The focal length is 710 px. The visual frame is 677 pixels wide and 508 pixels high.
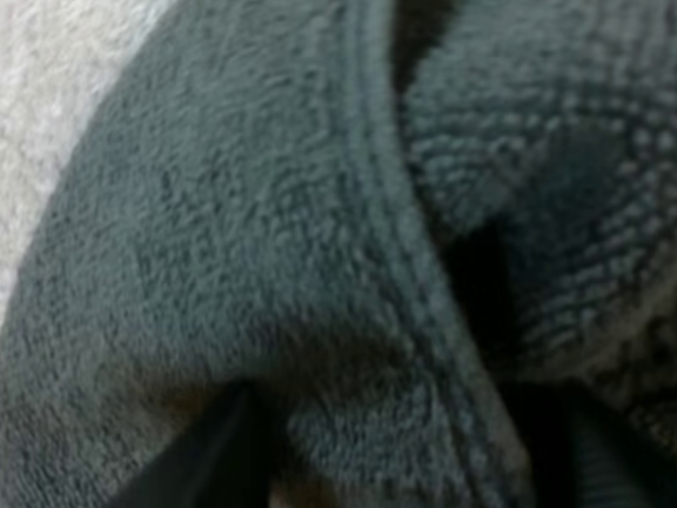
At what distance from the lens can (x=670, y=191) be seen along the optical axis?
10.8 cm

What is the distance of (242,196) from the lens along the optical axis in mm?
137

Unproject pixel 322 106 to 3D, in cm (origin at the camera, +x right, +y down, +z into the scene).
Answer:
(-0.3, -2.6, 12.9)

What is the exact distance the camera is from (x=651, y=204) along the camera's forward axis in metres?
0.107

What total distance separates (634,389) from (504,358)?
22 millimetres

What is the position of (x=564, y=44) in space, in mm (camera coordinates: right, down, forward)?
(34, -31, 108)

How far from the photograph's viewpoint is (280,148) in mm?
133

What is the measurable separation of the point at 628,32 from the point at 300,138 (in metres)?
0.057

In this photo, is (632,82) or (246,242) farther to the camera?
(246,242)

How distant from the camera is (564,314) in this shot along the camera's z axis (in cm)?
11.2

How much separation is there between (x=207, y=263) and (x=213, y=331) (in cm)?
1.3

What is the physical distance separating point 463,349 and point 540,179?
1.16 inches

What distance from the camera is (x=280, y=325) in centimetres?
13.3

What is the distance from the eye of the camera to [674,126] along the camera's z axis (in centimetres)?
10.7

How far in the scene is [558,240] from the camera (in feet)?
0.363

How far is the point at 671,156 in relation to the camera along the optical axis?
0.107m

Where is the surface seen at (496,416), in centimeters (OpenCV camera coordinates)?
(2.5, 2.6, 11.2)
